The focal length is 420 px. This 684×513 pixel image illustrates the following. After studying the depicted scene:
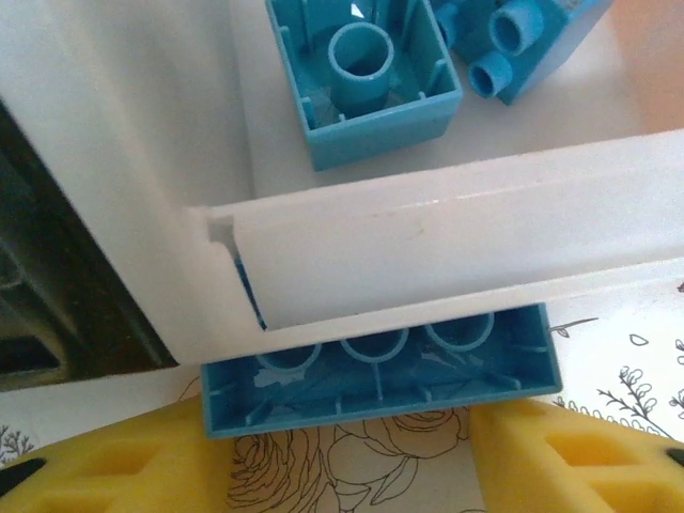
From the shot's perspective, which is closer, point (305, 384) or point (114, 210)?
point (114, 210)

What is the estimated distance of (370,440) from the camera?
95 millimetres

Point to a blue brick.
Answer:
(379, 369)

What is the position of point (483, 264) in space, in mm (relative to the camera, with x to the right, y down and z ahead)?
(22, 1, 65)

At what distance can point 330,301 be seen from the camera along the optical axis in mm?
65

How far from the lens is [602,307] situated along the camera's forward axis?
0.098 meters

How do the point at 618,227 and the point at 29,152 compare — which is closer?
the point at 29,152

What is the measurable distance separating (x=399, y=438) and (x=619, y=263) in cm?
5.9

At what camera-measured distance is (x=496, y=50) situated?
0.091 metres

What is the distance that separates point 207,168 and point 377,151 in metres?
0.045

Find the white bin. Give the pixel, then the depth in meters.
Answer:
(428, 246), 0.063 meters

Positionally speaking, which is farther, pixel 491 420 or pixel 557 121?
pixel 557 121

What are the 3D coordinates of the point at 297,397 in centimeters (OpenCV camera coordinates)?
(-1.0, 2.9, 8.7)

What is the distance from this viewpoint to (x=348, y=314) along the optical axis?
66 millimetres

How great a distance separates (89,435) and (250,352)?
0.033 m

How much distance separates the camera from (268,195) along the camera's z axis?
0.332 feet

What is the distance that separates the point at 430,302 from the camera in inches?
2.59

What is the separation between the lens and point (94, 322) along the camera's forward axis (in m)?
0.060

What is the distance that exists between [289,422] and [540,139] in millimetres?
87
